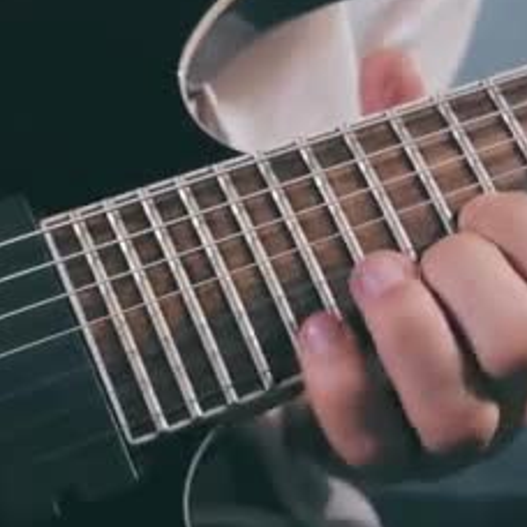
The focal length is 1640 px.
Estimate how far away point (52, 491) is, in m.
0.448
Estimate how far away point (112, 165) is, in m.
0.482
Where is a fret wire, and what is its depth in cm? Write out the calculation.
Location: (84, 315)
Opposite edges: (52, 218), (130, 440)
Apparent size = sqrt((130 - 52)^2 + (440 - 218)^2) = 235 px
Actual size ≈ 6.7 cm
Distance from the camera = focal length * actual size / apparent size = 1640 * 6.7 / 235 = 46.8 cm
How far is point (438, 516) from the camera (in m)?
0.671
